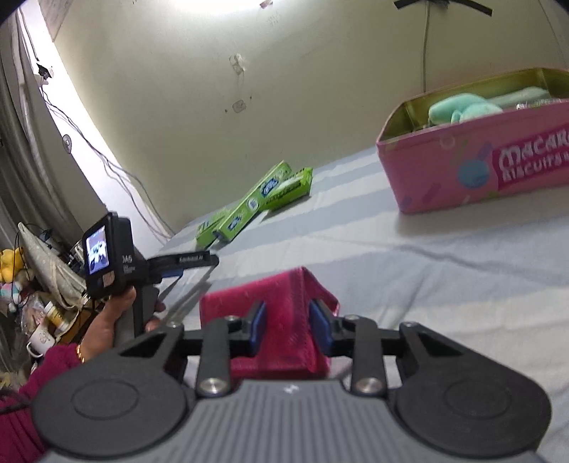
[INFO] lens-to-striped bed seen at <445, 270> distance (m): 0.156
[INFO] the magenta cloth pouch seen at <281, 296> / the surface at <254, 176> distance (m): 0.551
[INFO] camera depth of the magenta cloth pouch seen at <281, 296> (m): 0.142
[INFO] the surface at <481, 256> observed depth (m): 0.144
